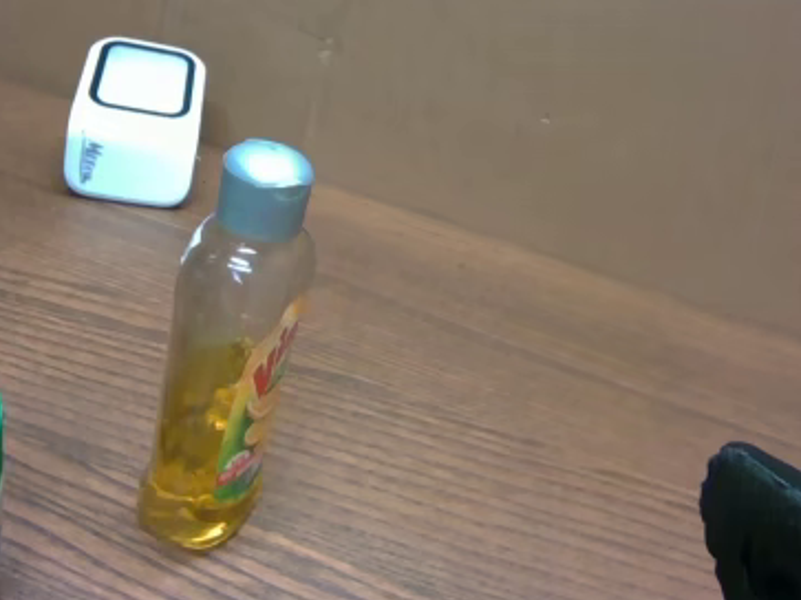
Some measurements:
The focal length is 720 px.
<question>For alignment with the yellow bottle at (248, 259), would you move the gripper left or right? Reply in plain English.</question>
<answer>In this image, the yellow bottle at (248, 259) sits on the gripper's left.</answer>
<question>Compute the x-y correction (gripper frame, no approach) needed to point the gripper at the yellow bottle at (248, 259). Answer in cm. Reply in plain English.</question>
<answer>To line the gripper up with the yellow bottle at (248, 259) in its own frame, it should move 3.9 cm to the left and 4.3 cm down.</answer>
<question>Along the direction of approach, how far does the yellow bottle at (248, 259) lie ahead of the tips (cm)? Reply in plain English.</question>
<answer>In the gripper's forward direction, the gap from the tips to the yellow bottle at (248, 259) measures 14.0 cm.</answer>
